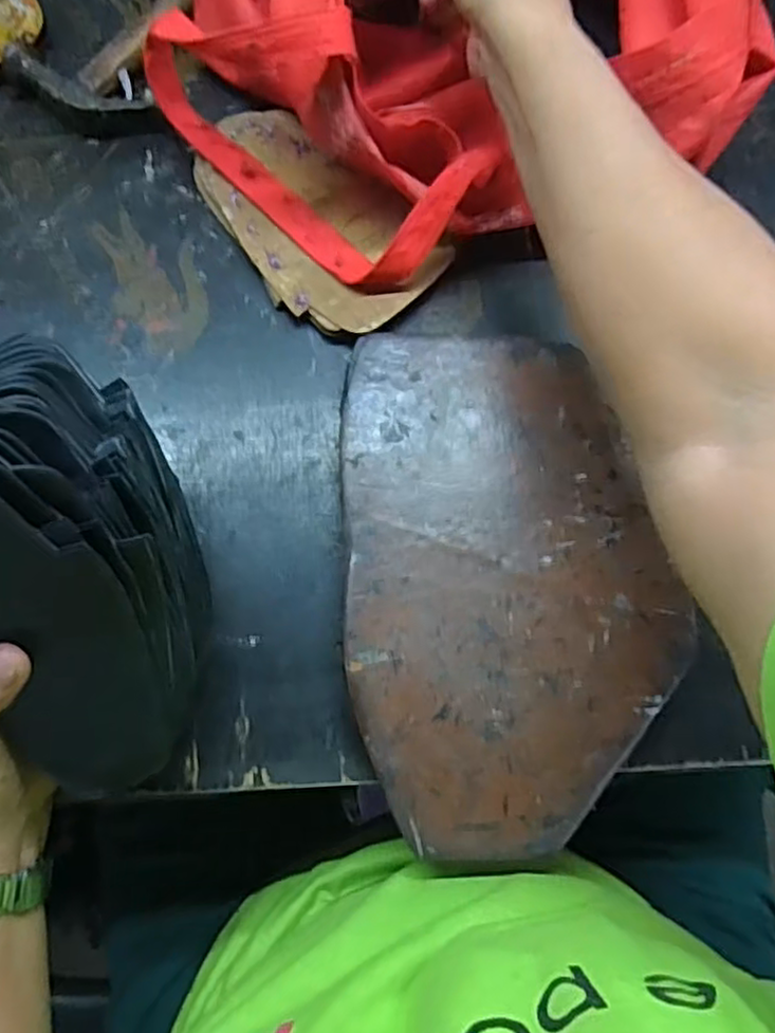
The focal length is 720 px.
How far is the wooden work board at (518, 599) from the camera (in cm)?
38.3
